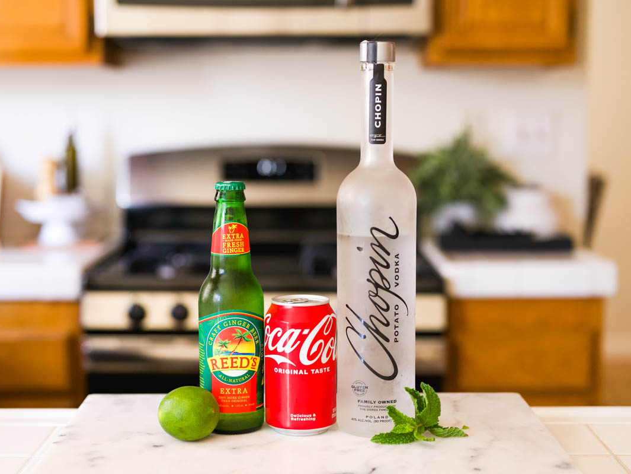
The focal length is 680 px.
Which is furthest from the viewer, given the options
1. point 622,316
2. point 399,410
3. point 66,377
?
point 622,316

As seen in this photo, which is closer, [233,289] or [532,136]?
[233,289]

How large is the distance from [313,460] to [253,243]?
5.34ft

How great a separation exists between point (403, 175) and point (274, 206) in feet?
5.17

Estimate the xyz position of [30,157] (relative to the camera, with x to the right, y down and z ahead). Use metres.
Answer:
(-0.98, -0.27, 2.30)

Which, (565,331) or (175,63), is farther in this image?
(175,63)

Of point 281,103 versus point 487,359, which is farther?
point 281,103

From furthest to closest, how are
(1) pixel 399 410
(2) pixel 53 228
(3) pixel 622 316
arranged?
(3) pixel 622 316 > (2) pixel 53 228 > (1) pixel 399 410

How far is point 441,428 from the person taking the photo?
69 centimetres

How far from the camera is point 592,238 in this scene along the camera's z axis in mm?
3729

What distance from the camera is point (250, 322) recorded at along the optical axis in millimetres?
683

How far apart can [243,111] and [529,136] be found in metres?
0.98

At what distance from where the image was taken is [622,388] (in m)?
3.42

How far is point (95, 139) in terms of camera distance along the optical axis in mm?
2289

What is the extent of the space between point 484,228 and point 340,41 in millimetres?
780

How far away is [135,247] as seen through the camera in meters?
2.20

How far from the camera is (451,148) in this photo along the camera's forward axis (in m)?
2.20

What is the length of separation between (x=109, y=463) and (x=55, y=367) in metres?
1.25

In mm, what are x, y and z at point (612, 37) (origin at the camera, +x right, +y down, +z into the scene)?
(1798, -1207, 4115)

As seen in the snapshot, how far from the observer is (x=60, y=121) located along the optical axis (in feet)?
7.49

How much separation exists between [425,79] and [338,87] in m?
0.30

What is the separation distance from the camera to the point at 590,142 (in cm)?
414

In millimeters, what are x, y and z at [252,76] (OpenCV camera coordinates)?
(-213, -542, 2281)
